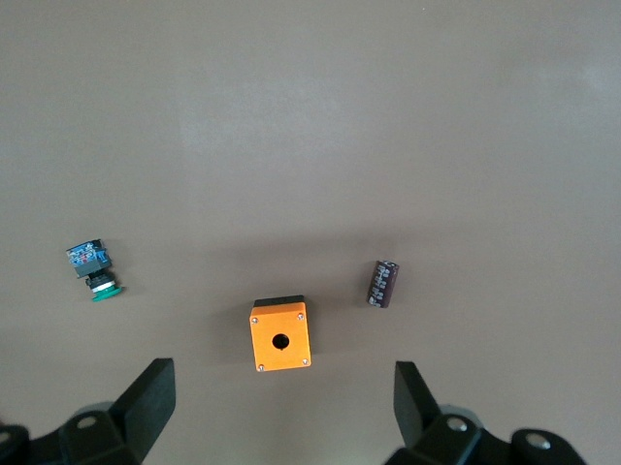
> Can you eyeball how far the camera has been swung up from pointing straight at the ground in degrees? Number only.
11
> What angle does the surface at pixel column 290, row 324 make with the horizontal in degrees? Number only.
2
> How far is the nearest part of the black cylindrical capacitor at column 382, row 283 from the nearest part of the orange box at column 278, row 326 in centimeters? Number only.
9.0
